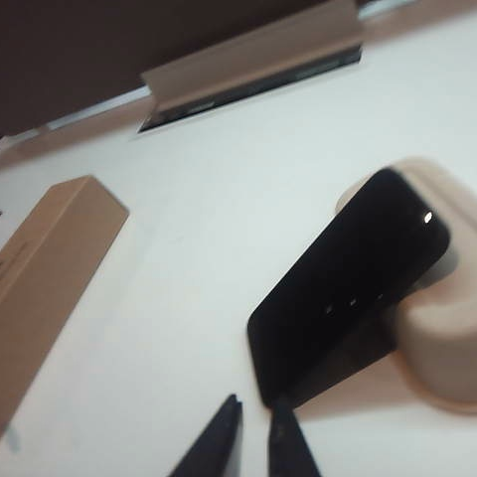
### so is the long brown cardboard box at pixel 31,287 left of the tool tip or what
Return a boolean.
True

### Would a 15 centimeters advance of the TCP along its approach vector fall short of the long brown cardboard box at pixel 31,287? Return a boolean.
True

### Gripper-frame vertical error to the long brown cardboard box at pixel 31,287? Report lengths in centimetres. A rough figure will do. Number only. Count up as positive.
-18

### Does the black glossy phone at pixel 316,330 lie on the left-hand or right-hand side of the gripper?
right

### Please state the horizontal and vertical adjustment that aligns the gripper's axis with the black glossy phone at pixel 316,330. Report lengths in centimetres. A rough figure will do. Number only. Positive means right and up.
[2, -11]

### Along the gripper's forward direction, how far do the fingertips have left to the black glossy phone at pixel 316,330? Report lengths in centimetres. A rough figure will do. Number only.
14

